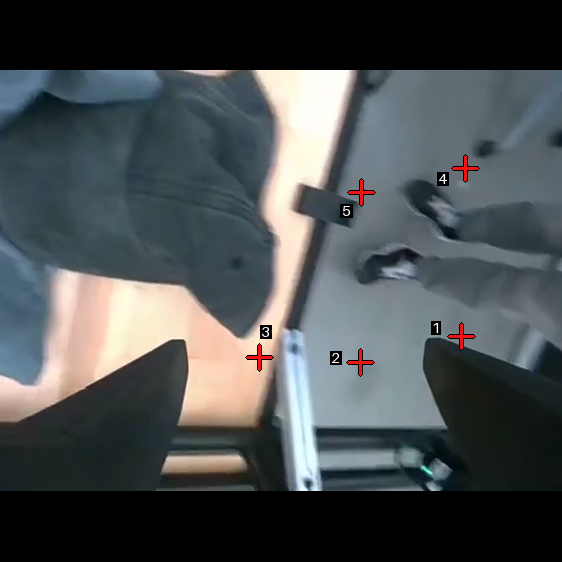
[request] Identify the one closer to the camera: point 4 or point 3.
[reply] point 3
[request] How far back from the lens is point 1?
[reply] 1735 mm
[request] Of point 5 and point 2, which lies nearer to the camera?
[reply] point 5
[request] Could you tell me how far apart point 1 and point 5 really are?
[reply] 873 mm
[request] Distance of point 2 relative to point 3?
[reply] 1241 mm
